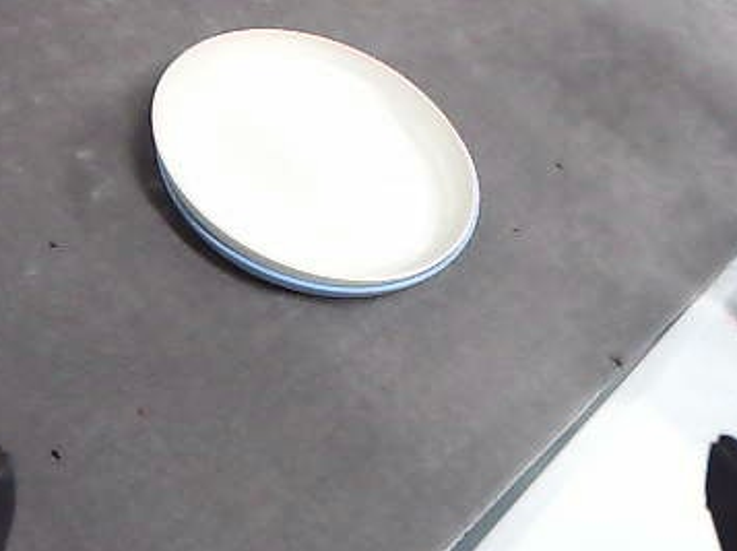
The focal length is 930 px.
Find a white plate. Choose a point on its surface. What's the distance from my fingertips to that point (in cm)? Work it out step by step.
Where the fingertips would meet: pixel (371, 467), depth ≈ 12.3 cm
White plate: pixel (310, 157), depth ≈ 58.5 cm
Ahead = object depth − fingertip depth = 58.5 − 12.3 = 46.2 cm
Right of the fingertips ≈ -3.4 cm
Down from the fingertips ≈ -8.3 cm
Total distance = √(ahead² + right² + down²) = √(46.2² + (-3.4)² + (-8.3)²) = 47.1 cm
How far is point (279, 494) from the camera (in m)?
0.450
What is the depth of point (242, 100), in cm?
59.4
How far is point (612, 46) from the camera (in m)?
0.782
